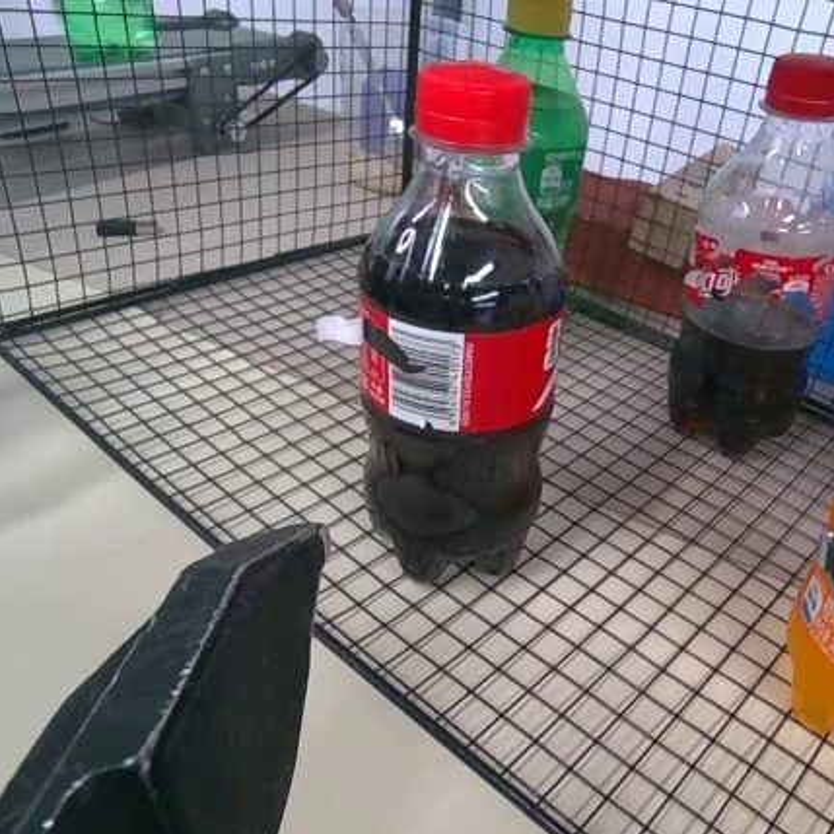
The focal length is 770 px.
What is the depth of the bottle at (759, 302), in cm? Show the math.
True span ≈ 15.9 cm
Edge pixels: (728, 451), (811, 55)
Span in the image = √((811 − 728)² + (451 − 55)²) = 405 px
Depth = focal length × true span ÷ span in the image = 770 × 15.9 ÷ 405 = 30.2 cm
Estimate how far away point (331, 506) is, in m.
0.293
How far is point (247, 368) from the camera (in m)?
0.364
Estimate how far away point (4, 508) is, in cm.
27.4
